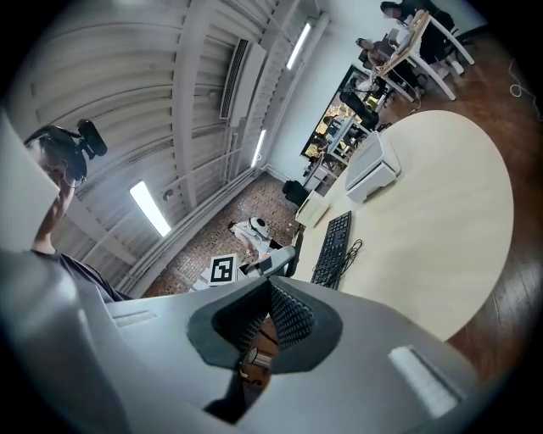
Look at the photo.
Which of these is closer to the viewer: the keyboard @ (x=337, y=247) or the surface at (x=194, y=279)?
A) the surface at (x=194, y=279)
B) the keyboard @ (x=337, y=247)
B

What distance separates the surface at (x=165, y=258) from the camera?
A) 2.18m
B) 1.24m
A

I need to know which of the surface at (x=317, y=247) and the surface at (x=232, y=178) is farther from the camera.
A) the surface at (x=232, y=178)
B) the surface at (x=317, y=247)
A

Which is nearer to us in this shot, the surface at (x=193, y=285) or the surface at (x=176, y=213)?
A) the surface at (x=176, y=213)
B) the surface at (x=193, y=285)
B

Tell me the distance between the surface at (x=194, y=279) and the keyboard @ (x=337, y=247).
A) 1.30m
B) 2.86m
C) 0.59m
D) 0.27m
B

